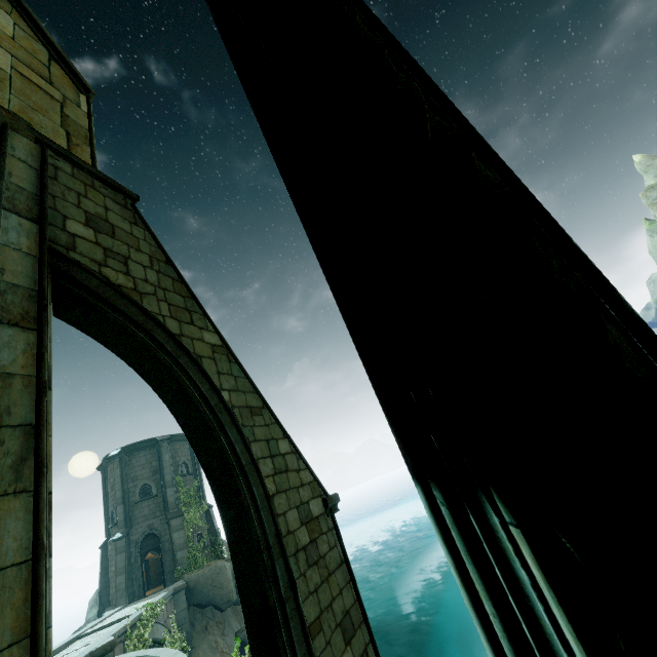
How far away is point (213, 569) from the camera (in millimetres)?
20922

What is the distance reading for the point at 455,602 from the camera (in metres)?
30.9

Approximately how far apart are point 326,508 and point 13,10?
34.4 feet

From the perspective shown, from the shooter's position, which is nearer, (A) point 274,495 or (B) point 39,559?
(B) point 39,559

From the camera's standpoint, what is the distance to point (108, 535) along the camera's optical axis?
23984mm

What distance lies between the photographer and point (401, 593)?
117 feet

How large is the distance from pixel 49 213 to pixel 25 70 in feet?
9.68

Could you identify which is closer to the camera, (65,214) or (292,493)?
(65,214)

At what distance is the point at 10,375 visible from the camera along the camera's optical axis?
2998mm

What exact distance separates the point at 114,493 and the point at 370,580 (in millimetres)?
42317

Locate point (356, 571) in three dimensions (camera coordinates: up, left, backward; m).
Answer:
(-42.13, -4.90, -57.00)

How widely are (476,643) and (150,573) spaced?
26.9 metres

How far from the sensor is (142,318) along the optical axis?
15.9 feet

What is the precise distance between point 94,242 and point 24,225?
0.89 m

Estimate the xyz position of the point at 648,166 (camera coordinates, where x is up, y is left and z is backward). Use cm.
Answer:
(2347, -4642, -4769)

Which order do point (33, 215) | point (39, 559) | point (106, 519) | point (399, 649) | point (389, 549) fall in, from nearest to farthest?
1. point (39, 559)
2. point (33, 215)
3. point (106, 519)
4. point (399, 649)
5. point (389, 549)

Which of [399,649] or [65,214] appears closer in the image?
[65,214]

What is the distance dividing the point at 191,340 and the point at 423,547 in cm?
5183

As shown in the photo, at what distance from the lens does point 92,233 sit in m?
4.75

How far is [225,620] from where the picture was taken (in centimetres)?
2041

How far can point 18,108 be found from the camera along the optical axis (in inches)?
185

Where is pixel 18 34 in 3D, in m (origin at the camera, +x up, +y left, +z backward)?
(4.89, 5.15, -5.46)

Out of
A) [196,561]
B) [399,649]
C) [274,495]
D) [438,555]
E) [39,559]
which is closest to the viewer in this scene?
[39,559]
